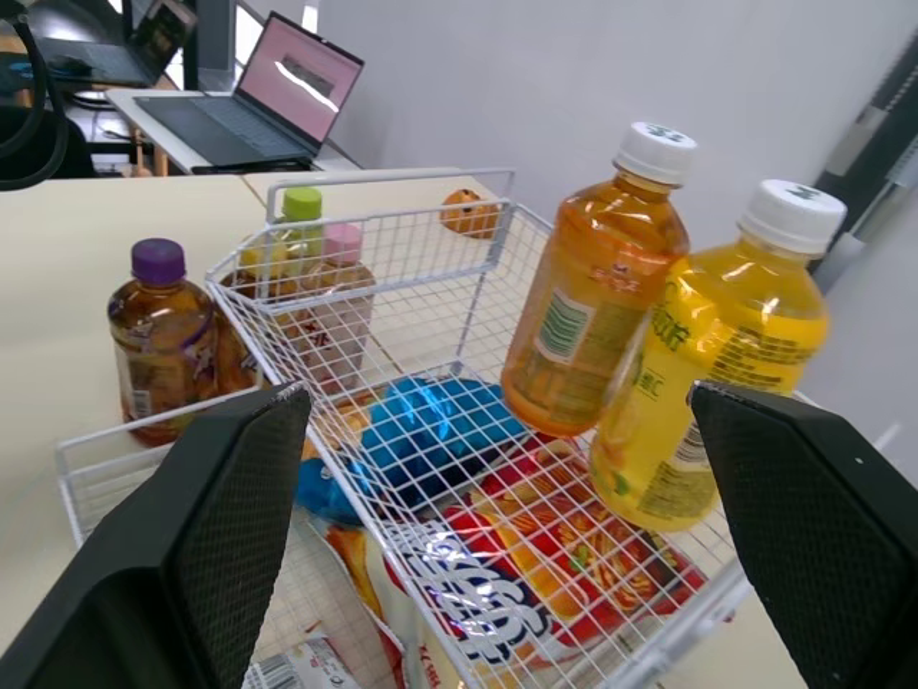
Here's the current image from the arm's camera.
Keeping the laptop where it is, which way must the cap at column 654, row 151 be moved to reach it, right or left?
left

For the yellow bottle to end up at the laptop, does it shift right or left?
left

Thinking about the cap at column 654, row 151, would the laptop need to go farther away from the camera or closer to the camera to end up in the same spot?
closer

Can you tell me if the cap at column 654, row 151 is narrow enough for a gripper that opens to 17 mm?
No

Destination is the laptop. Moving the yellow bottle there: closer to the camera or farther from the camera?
farther

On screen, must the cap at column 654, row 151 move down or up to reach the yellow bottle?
down

